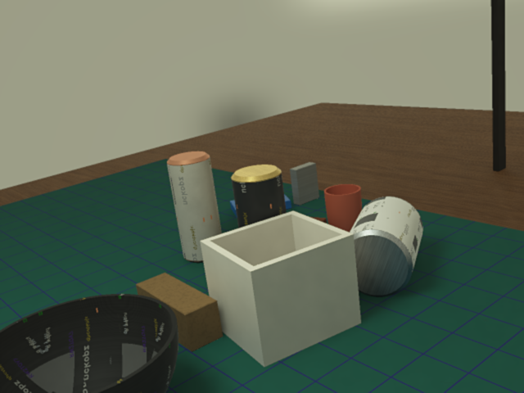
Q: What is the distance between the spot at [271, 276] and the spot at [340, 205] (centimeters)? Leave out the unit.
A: 27
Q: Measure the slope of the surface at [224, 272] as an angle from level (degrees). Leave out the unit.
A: 90
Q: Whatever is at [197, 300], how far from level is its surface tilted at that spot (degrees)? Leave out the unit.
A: 0
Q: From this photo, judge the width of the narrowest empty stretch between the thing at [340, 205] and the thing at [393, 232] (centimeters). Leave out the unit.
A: 5
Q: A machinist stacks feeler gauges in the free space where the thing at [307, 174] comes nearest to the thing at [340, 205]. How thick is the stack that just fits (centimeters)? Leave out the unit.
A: 13
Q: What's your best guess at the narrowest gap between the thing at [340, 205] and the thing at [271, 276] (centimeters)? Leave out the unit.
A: 13
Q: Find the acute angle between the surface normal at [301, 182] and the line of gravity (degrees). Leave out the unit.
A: 89
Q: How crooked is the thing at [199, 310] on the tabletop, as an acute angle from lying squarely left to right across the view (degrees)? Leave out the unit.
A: 52
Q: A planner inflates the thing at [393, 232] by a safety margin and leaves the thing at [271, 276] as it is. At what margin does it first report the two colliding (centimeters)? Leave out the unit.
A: 2
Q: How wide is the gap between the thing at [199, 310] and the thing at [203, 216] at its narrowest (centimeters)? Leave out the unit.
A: 11
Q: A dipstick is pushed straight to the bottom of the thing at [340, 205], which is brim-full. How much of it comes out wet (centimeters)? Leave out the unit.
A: 6
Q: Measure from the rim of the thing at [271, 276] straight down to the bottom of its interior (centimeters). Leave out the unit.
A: 8
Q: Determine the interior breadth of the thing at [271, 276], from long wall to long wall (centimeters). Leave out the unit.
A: 8
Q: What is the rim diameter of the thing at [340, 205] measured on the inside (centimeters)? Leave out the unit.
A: 4
